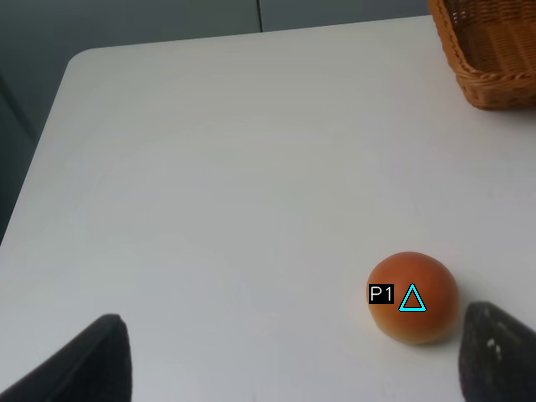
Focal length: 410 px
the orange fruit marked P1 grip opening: 6.9 centimetres
